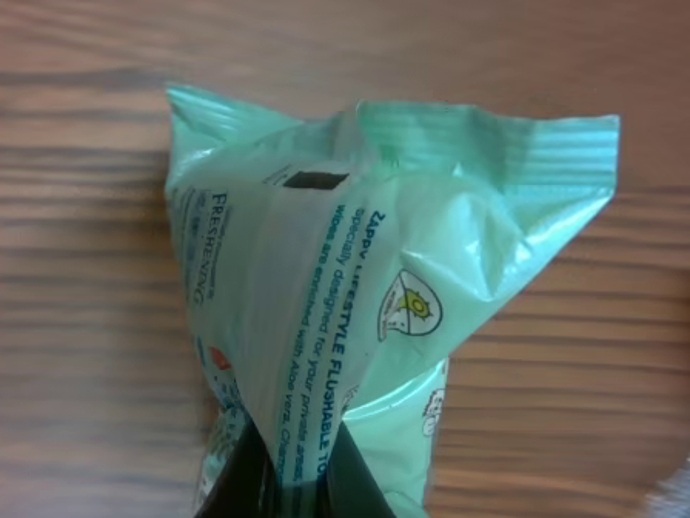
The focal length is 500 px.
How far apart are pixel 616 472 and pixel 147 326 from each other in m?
0.188

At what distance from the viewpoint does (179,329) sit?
157mm

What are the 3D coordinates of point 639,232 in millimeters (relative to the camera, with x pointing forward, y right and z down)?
(202, 112, -10)

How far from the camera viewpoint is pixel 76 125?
0.146 m

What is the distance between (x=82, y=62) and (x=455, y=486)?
0.192 meters

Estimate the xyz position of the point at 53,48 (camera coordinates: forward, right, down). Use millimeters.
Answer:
(143, -88, -64)

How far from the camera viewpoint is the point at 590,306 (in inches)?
7.79

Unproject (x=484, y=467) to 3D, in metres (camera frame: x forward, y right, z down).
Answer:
(0.190, 0.051, 0.077)

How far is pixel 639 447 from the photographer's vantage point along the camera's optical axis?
0.208 metres

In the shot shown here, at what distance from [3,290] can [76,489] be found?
67 mm

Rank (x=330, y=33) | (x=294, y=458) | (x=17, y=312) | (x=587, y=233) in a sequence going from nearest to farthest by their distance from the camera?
1. (x=294, y=458)
2. (x=17, y=312)
3. (x=330, y=33)
4. (x=587, y=233)

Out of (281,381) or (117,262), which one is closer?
(281,381)

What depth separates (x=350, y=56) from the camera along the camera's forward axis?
168mm

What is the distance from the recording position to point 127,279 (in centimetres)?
15.2

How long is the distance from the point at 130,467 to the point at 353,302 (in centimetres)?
12.6

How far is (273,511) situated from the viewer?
0.070 meters

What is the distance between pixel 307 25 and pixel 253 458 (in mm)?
139

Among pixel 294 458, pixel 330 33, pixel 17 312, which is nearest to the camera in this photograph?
pixel 294 458

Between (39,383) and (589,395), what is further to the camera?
(589,395)

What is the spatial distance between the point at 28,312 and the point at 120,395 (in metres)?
0.039

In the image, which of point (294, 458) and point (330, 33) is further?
point (330, 33)

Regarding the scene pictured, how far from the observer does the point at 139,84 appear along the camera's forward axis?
150 mm

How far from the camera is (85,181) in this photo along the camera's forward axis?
14.7 centimetres
